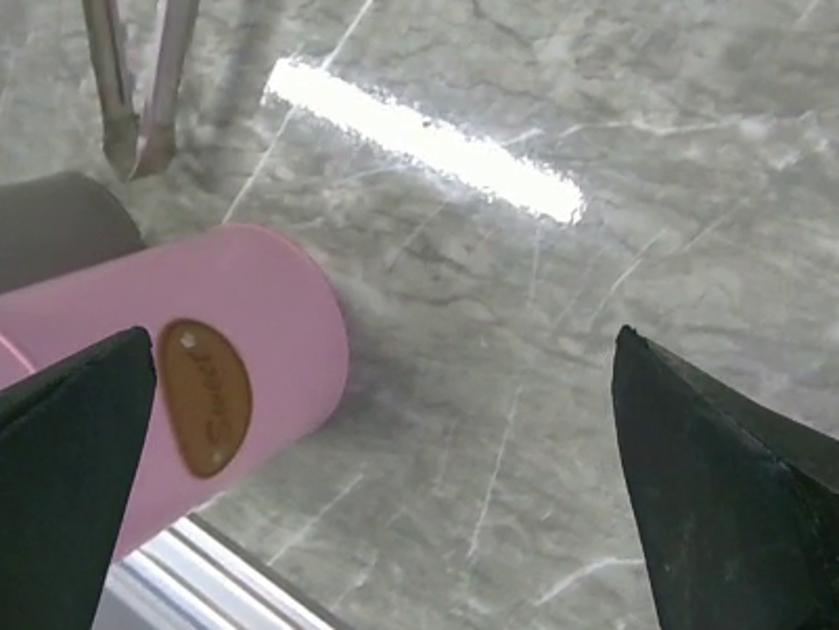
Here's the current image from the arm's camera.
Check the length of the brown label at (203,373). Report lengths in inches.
2.1 inches.
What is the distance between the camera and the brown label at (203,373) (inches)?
11.3 inches.
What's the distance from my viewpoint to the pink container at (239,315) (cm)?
31.5 centimeters.
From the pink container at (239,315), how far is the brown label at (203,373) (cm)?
3.3 centimeters.
